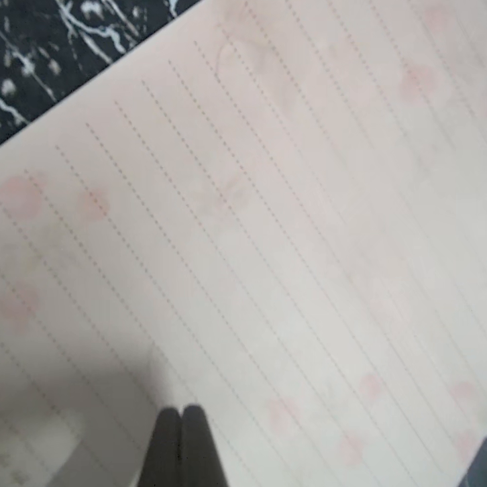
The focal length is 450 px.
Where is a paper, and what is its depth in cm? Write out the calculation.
Position in the image: (402, 185)
Endpoints: (169, 25), (481, 439)
Apparent size = √((481 − 169)² + (439 − 25)²) = 518 px
Real size ≈ 13.7 cm
Distance = focal length × real size / apparent size = 450 × 13.7 / 518 = 11.9 cm
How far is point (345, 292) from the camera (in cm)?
11.4
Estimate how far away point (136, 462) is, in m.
0.102
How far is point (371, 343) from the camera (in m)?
0.116
